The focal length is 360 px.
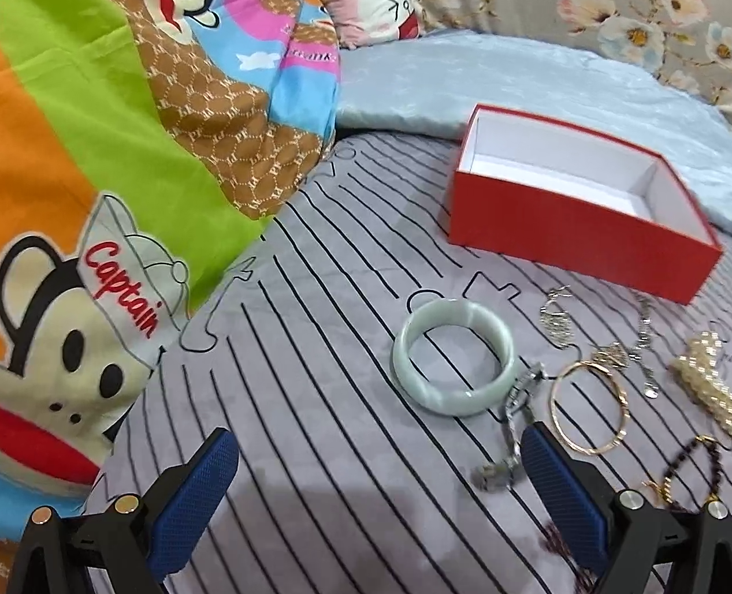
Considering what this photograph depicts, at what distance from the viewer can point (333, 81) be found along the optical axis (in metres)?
0.450

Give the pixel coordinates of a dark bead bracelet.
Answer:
(688, 469)

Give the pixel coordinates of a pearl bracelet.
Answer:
(717,394)

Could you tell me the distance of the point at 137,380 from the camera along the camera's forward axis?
0.703 ft

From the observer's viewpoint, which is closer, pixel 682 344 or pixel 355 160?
pixel 682 344

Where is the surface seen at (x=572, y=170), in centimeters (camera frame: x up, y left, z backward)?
(15.2, -23.6, -34.3)

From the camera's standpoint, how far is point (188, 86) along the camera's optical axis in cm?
29.6

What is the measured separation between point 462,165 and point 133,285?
0.269 meters

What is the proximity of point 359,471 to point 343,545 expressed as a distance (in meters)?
0.040

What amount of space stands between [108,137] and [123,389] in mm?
191

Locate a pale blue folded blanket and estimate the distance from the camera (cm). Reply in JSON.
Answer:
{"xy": [492, 88], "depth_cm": 46.2}

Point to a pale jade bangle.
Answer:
(454,365)

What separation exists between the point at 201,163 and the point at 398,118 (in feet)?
0.767

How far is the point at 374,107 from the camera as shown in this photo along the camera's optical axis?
406 millimetres

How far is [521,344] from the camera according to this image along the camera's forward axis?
0.682 ft

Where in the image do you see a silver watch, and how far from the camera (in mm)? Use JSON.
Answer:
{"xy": [515, 411], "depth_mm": 180}

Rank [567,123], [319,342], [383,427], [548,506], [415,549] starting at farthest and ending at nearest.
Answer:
[567,123]
[319,342]
[383,427]
[415,549]
[548,506]

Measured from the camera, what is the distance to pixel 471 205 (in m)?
0.243

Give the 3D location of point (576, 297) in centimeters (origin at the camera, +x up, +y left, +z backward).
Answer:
(0.3, -15.4, -22.8)

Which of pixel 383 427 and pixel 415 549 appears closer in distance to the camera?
pixel 415 549

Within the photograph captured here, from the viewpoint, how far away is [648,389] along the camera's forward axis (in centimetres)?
17.4

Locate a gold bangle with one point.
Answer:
(590, 406)

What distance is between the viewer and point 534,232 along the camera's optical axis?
0.779ft
